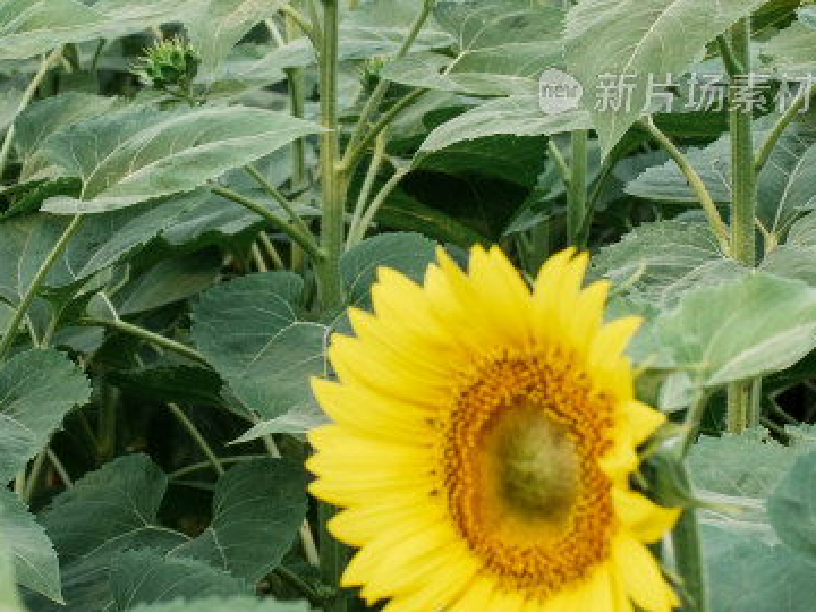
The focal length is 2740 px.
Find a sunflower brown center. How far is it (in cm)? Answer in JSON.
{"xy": [529, 470], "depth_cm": 108.6}
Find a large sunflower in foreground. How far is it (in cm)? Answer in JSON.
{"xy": [495, 479], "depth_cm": 110.4}
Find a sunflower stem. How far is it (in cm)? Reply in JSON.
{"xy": [742, 193], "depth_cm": 171.9}
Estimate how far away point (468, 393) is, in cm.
111.4
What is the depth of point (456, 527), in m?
1.111
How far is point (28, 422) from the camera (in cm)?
166.3
